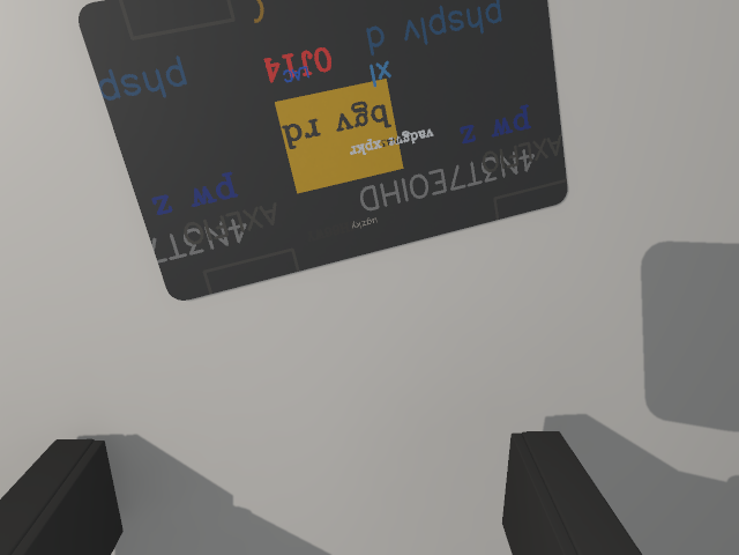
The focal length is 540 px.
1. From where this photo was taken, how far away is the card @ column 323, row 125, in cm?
Approx. 10.4 cm
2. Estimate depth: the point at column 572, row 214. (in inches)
Approx. 4.7 in
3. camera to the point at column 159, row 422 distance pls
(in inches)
Approx. 4.4 in
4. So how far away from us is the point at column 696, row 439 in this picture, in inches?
Approx. 5.6 in
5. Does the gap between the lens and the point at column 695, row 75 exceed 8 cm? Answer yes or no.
Yes
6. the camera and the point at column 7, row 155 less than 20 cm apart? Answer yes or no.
Yes
